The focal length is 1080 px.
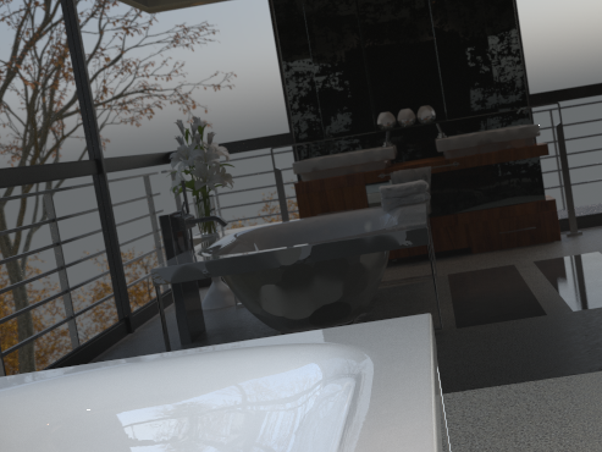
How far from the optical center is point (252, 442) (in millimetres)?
2514

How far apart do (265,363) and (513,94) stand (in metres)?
1.67

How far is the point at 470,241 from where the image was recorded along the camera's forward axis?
384 centimetres

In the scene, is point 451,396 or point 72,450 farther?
point 451,396

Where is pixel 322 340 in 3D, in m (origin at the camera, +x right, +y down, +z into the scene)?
(0.05, 0.27, 2.58)

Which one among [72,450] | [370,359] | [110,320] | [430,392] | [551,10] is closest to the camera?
[430,392]

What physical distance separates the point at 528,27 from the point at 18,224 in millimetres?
1959

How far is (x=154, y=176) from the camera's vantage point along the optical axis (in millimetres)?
3943

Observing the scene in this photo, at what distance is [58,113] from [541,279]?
183 cm

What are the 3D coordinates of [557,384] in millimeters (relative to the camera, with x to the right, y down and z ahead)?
(903, 557, 3755)

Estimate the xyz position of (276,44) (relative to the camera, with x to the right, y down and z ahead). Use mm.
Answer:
(-84, -641, 3852)

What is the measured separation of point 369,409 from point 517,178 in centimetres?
211

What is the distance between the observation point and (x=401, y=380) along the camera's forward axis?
202cm

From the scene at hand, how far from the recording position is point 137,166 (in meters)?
3.95

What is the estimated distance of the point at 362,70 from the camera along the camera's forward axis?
3826mm

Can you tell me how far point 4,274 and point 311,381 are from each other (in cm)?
196

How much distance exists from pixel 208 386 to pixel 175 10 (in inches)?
68.6

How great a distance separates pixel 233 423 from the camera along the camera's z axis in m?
2.55

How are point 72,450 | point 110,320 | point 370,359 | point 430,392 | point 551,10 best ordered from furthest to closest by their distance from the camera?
point 110,320 > point 551,10 > point 72,450 > point 370,359 > point 430,392

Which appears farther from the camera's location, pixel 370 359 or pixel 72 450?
pixel 72 450

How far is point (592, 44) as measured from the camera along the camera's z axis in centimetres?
373

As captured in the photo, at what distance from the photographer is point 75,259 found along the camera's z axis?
401 cm

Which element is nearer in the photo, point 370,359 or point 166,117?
point 370,359
